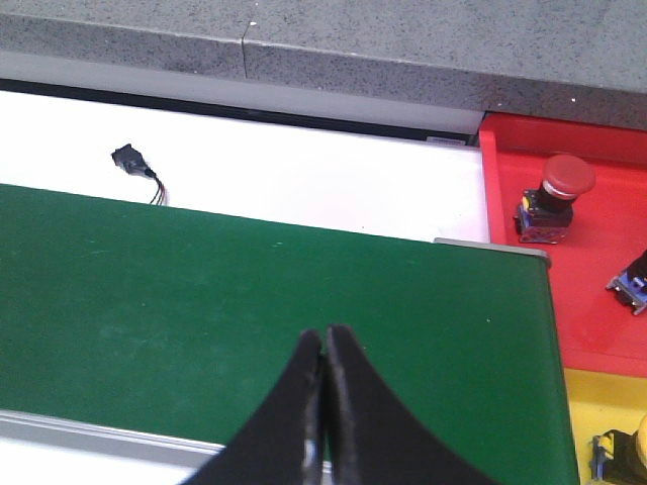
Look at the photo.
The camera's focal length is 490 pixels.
[request] If the green belt at (203, 293) and the red button at (555, 195) swapped places, which way would the green belt at (203, 293) have to move across the image, left or right?
[reply] right
[request] If air were blown at the red button at (555, 195) from the photo's middle outward, which way would the red button at (555, 195) be pushed, right or left?
[reply] right
[request] Cutting away the image from the bottom up, is the red button at (555, 195) gone before the green belt at (203, 293)?
[reply] no
